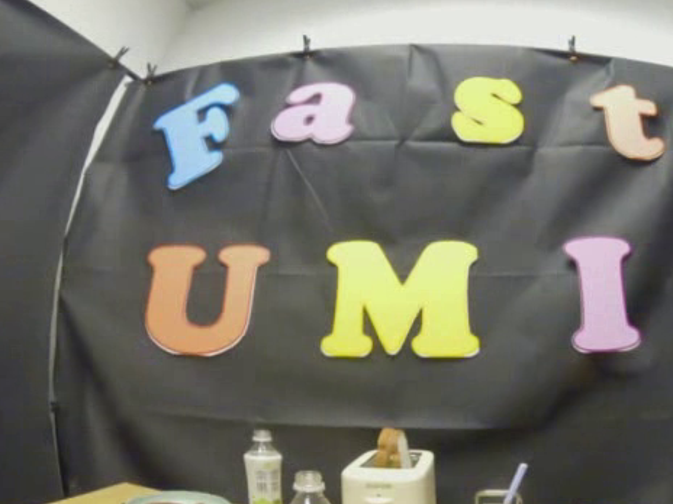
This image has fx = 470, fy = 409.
Depth of the spot at (370, 383) from the viewer? Answer in a sentence.
Answer:
From the viewpoint of this photo, the spot at (370, 383) is 904 millimeters away.
Depth of the spot at (74, 268) from the viewer? Answer in a sentence.
Answer:
From the viewpoint of this photo, the spot at (74, 268) is 1148 millimeters away.
Depth of the spot at (604, 427) from the viewer? Answer in a sentence.
Answer:
From the viewpoint of this photo, the spot at (604, 427) is 752 millimeters away.
Depth of the spot at (617, 294) from the viewer? Answer in a sentence.
Answer:
From the viewpoint of this photo, the spot at (617, 294) is 849 millimeters away.
Depth of the spot at (506, 68) from the viewer? Answer in a sentence.
Answer:
From the viewpoint of this photo, the spot at (506, 68) is 1172 millimeters away.
